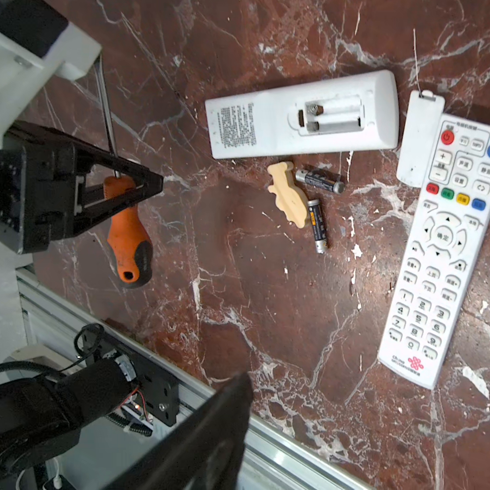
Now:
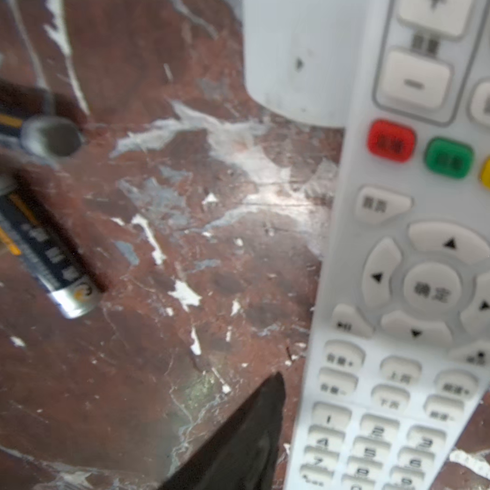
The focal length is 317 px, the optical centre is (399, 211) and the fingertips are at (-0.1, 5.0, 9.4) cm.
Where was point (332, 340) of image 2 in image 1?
[409, 257]
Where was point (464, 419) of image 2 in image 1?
[456, 304]
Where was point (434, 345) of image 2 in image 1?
[443, 259]
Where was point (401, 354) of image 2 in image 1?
[432, 265]
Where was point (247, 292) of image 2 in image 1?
[380, 252]
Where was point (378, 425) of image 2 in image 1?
[422, 302]
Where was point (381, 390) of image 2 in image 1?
[425, 282]
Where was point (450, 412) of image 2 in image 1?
[450, 295]
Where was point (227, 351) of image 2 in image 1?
[366, 282]
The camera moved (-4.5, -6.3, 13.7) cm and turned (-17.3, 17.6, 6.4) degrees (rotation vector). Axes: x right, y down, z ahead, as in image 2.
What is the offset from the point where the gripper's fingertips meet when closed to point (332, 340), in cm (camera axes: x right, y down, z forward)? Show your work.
Same point in image 1: (409, 257)
Lens distortion: small
Corrected for the turn = (409, 257) rotated by (17.3, -17.6, -6.4) degrees = (308, 164)
Disparity in y = 164 − 340 = -176 px
Pixels from centre = 164 − 211 = -47 px
Depth = (focal length × move down − pixels from centre × move ahead) ÷ disparity = (317 × (-6.3) − (-47) × 13.7) ÷ (-176) = (-1997.1 − (-643.9)) ÷ (-176) = -1353.2 ÷ (-176) = 7.7 cm
Right of the camera ≈ -1.6 cm
Down from the camera ≈ 2.9 cm
Offset = (right, down, depth) − fingertips = (-1.6, 2.9, 7.7) − (-0.1, 5.0, 9.4) = (-1.5, -2.1, -1.7) cm
Is that point where the fingertips would close? no
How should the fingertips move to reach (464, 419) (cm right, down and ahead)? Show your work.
Same point in image 1: (456, 304)
Lens distortion: small
Corrected for the turn = (456, 304) rotated by (17.3, -17.6, -6.4) degrees = (361, 204)
Disparity in y = 204 − 419 = -215 px
Pixels from centre = 204 − 211 = -7 px
Depth = (focal length × move down − pixels from centre × move ahead) ÷ disparity = (317 × (-6.3) − (-7) × 13.7) ÷ (-215) = (-1997.1 − (-95.9)) ÷ (-215) = -1901.2 ÷ (-215) = 8.8 cm
Right of the camera ≈ 1.8 cm
Down from the camera ≈ 5.4 cm
Offset = (right, down, depth) − fingertips = (1.8, 5.4, 8.8) − (-0.1, 5.0, 9.4) = (1.9, 0.4, -0.6) cm
Is that point where the fingertips would close? yes
